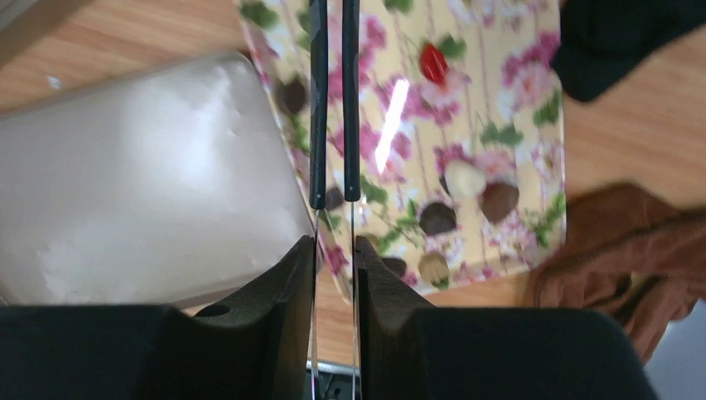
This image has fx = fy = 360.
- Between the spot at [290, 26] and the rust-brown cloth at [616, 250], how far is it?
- 322 mm
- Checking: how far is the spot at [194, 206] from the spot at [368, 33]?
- 203 mm
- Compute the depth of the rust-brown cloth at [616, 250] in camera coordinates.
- 303 mm
